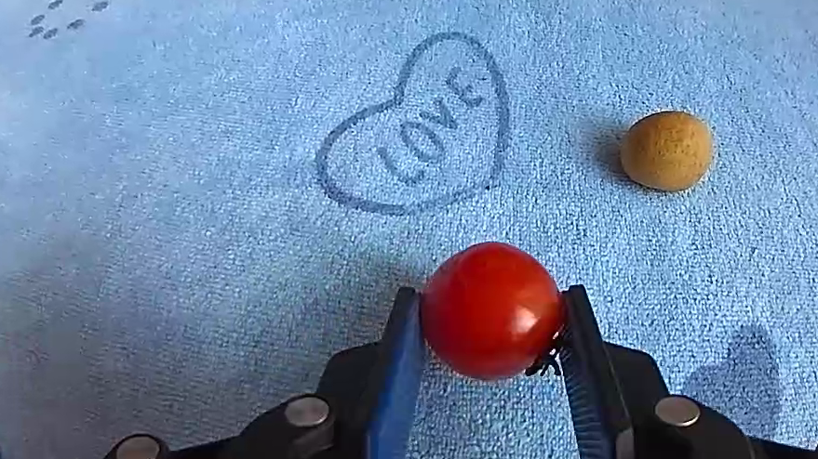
(1) Looking from the camera, where would a wedge on the brown fruit at 667,150 stop it from drifting sideways into the tomato at 490,311, left or right?
Solution: left
(2) Viewed in portrait after a clockwise quarter-turn, does the brown fruit at 667,150 lie toward the bottom or top?
Solution: bottom
